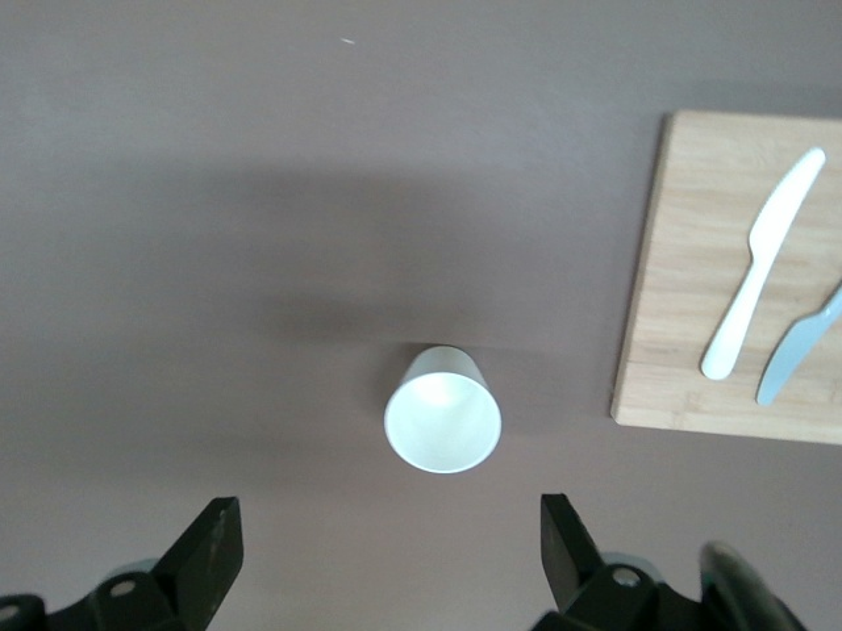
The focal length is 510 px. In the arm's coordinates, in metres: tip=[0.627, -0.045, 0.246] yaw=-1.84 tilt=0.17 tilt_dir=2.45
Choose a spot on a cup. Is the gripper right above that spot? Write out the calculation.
Cup: pixel (451, 393)
Spot straight below the gripper: (428, 308)
Error right in the image ≈ 0.019 m
Error up in the image ≈ -0.072 m
Image right, in the arm's axes = (cos(yaw), sin(yaw)) = (cos(-1.84), sin(-1.84)) = (-0.266, -0.964)
Image up, in the arm's axes = (-sin(yaw), cos(yaw)) = (0.964, -0.266)
Move = error right * image right + error up * image up = 0.019 * (-0.266, -0.964) + (-0.072) * (0.964, -0.266) = (-0.074, 0.001) m
Target = tip + move = (0.627, -0.045) + (-0.074, 0.001) = (0.553, -0.044) m
Distance to move = sqrt((-0.074)^2 + 0.001^2) = 0.074 m
Lined up (within 0.02 m)? 0.074 >= 0.02, so no
